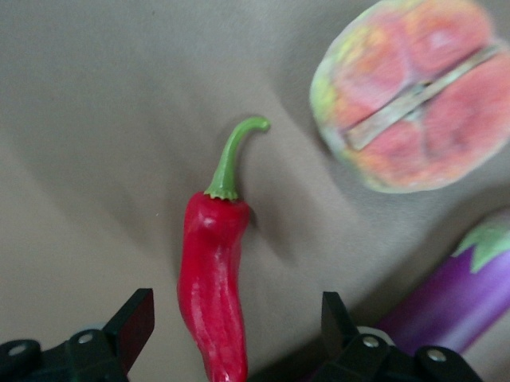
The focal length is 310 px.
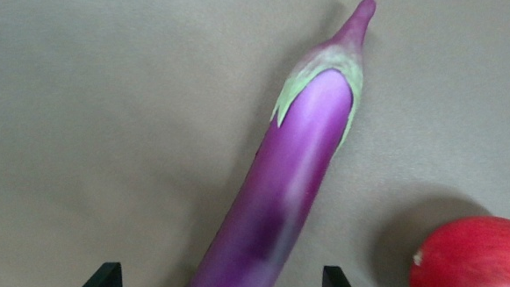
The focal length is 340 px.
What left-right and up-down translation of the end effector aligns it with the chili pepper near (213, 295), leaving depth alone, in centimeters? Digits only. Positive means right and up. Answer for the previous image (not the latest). (-1.3, 1.0)
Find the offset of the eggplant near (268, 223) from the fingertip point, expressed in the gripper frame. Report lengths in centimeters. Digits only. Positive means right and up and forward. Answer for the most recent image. (2.1, 3.2, -0.6)
